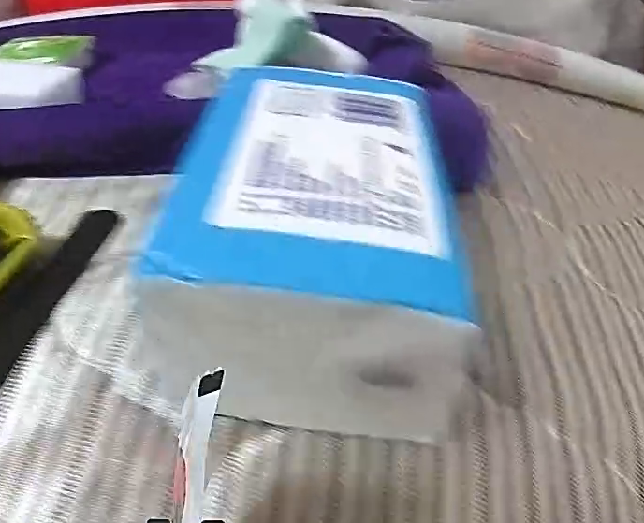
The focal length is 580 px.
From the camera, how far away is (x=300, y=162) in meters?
0.183

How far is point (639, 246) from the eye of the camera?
290mm

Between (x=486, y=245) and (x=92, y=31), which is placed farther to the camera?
(x=92, y=31)

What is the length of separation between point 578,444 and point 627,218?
0.607 ft

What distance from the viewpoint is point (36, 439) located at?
160 millimetres

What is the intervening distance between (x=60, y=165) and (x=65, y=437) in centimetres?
17.2

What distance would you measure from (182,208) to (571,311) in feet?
0.561

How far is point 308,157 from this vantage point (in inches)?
7.33

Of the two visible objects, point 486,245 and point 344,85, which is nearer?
point 344,85

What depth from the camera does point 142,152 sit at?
283 millimetres

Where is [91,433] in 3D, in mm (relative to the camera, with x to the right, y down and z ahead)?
(-72, 53, 164)

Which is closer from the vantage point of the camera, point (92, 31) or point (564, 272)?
point (564, 272)

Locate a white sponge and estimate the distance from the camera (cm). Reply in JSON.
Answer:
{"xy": [14, 80], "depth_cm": 30.5}

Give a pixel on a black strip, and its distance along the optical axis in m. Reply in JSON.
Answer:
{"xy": [23, 324], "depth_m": 0.199}

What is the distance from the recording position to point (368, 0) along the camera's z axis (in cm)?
46.9

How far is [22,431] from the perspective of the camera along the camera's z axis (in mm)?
161

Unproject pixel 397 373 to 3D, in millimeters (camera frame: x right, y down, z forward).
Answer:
(21, 29, 153)

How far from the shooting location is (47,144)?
0.274 m

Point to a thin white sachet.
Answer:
[194, 464]

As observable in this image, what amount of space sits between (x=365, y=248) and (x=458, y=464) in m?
0.075
